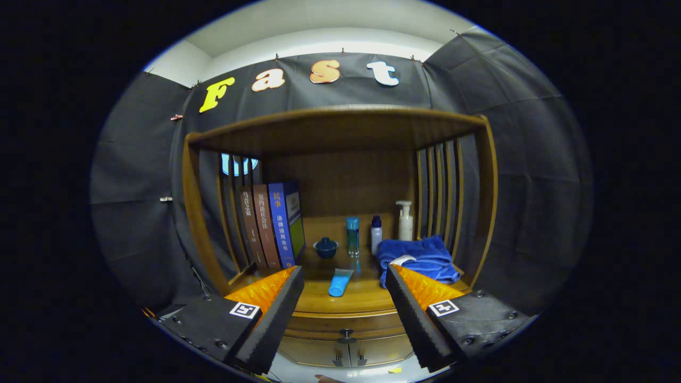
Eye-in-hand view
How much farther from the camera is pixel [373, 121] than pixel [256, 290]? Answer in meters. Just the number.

0.159

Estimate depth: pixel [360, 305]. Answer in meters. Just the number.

0.273

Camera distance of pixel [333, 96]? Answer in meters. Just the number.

0.839

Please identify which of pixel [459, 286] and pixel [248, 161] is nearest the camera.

pixel [459, 286]

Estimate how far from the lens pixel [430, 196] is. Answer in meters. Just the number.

0.460

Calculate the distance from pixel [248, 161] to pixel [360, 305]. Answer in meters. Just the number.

0.507

